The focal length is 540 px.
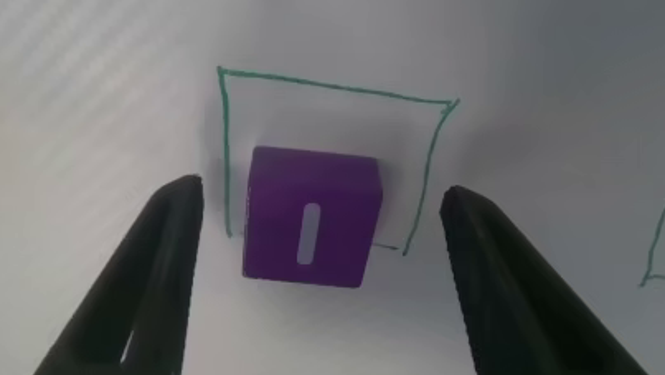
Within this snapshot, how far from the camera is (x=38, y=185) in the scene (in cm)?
13.1

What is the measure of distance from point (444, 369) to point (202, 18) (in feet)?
0.420

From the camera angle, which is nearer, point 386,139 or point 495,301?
point 495,301

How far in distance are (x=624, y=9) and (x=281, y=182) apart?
7.8cm

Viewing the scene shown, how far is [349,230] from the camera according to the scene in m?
0.123

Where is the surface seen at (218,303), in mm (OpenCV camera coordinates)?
(-34, 34, 154)

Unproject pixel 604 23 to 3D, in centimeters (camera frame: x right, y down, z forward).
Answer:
(5.5, -3.3, 11.7)

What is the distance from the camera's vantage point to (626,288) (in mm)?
156

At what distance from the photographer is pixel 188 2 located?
0.361 ft

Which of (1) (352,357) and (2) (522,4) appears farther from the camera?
(1) (352,357)

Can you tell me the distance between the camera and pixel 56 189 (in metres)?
0.132

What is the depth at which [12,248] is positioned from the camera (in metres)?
0.141

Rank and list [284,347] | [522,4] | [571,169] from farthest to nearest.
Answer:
1. [284,347]
2. [571,169]
3. [522,4]

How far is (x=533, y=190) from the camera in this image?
13.8 cm

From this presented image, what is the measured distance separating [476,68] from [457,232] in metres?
0.035

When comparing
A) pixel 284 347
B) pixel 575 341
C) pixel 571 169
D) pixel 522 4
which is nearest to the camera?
pixel 575 341

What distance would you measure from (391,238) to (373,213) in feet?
0.081

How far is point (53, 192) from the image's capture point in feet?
0.434

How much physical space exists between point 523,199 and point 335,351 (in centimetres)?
7.3

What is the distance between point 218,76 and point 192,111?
1.1 cm

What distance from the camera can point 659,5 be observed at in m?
0.115

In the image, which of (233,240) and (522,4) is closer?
(522,4)

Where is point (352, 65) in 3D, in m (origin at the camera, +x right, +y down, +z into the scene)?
(0.004, -0.026, 0.119)
